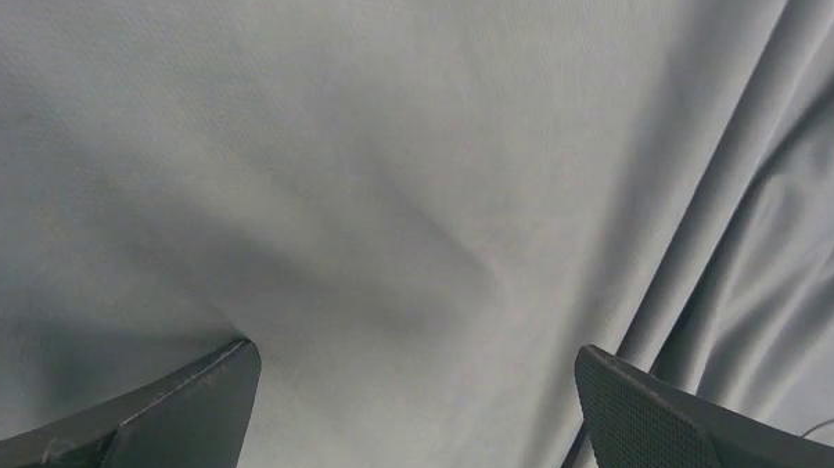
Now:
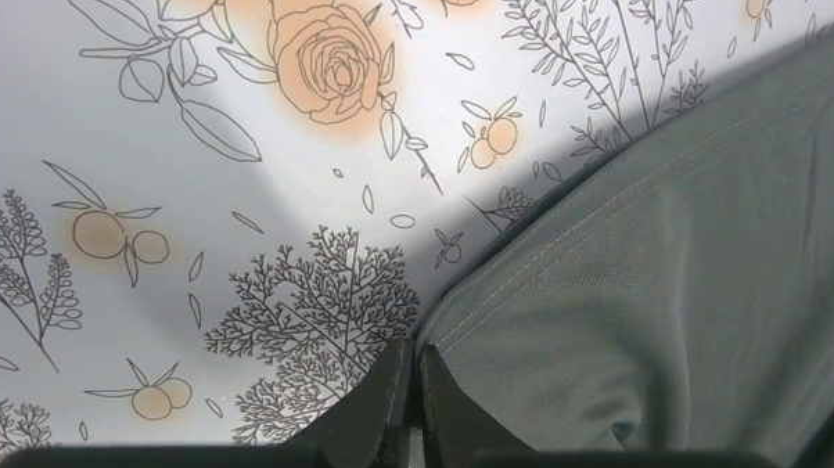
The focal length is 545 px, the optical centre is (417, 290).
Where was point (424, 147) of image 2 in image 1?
out of view
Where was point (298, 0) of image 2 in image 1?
out of view
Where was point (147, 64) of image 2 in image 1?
out of view
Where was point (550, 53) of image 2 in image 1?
out of view
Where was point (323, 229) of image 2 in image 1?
out of view
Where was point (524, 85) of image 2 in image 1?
out of view
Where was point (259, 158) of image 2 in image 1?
out of view
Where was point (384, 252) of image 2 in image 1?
out of view
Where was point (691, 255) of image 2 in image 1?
out of view
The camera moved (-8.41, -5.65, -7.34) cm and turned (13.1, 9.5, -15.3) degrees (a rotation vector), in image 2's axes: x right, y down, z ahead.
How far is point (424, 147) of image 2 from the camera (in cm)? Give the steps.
Same point in image 1: out of view, so can't triangulate
Estimated depth ~ 14.6 cm
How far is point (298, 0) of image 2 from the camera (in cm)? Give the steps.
Same point in image 1: out of view, so can't triangulate
Estimated depth ~ 12.1 cm
